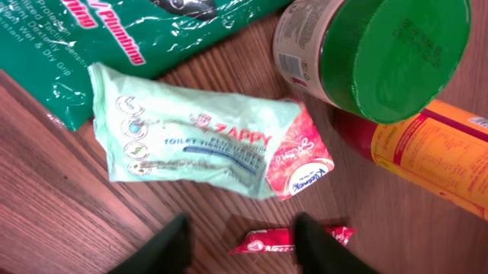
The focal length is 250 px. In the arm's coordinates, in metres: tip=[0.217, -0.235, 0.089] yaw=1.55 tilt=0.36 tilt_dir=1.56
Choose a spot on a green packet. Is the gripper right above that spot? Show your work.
Green packet: at (178, 133)
Spot straight below the gripper: (205, 148)
Error right in the image ~ -0.014 m
Error up in the image ~ 0.012 m
Image right, in the arm's axes = (cos(yaw), sin(yaw)) = (cos(1.55), sin(1.55)) = (0.021, 1.000)
Image up, in the arm's axes = (-sin(yaw), cos(yaw)) = (-1.000, 0.021)
Move = error right * image right + error up * image up = -0.014 * (0.021, 1.000) + 0.012 * (-1.000, 0.021) = (-0.012, -0.014) m
Goal = tip + move = (0.217, -0.235) + (-0.012, -0.014) = (0.205, -0.249) m
Distance to move = sqrt((-0.012)**2 + (-0.014)**2) = 0.018 m
Lined up (within 0.02 m)? 0.018 < 0.02, so yes
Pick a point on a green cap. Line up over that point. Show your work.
Green cap: at (395, 42)
Spot straight below the gripper: (205, 148)
Error right in the image ~ 0.076 m
Error up in the image ~ 0.064 m
Image right, in the arm's axes = (cos(yaw), sin(yaw)) = (cos(1.55), sin(1.55)) = (0.021, 1.000)
Image up, in the arm's axes = (-sin(yaw), cos(yaw)) = (-1.000, 0.021)
Move = error right * image right + error up * image up = 0.076 * (0.021, 1.000) + 0.064 * (-1.000, 0.021) = (-0.062, 0.077) m
Goal = tip + move = (0.217, -0.235) + (-0.062, 0.077) = (0.155, -0.158) m
Distance to move = sqrt((-0.062)**2 + 0.077**2) = 0.099 m
Lined up before moving (within 0.02 m)? 0.099 >= 0.02, so no
